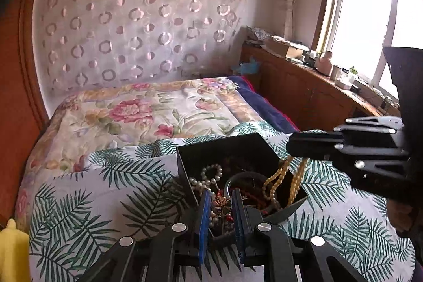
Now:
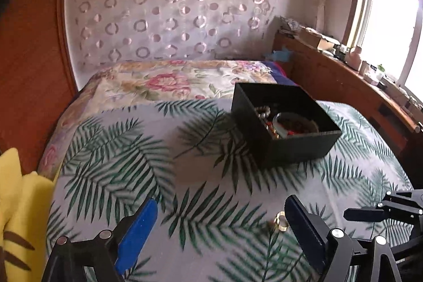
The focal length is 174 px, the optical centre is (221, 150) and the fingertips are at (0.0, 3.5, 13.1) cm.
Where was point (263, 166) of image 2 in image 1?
[212, 249]
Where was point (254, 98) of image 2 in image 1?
[203, 156]
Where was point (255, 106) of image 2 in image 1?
[204, 166]
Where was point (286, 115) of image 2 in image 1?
[241, 175]
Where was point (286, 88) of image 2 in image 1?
[240, 140]
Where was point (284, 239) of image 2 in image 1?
out of view
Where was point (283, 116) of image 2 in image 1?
[238, 177]
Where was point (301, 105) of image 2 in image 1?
[259, 158]
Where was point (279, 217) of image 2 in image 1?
out of view
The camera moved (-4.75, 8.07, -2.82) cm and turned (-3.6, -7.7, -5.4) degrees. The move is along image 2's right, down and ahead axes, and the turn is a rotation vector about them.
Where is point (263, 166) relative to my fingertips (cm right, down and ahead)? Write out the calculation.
In image 1: (212, 249)
Lens distortion: too large to triangulate
Depth ≈ 21.1 cm
Right of the camera = (x - centre x) * depth / focal length = (263 - 221) * 21.1 / 174 = 5.1 cm
Down from the camera = (y - centre y) * depth / focal length = (166 - 150) * 21.1 / 174 = 1.9 cm
Offset = (right, down, depth) - fingertips = (5.1, 1.9, 21.1) - (0.0, 3.5, 13.1) = (5.1, -1.6, 8.0) cm
Would the fingertips close on that exact spot? no
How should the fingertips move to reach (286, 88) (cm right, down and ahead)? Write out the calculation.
In image 1: (240, 140)
Lens distortion: too large to triangulate
Depth ≈ 27.4 cm
Right of the camera ≈ 11.2 cm
Down from the camera ≈ -10.7 cm
Offset = (right, down, depth) - fingertips = (11.2, -10.7, 27.4) - (0.0, 3.5, 13.1) = (11.2, -14.2, 14.3) cm
Would the fingertips close on that exact spot? no
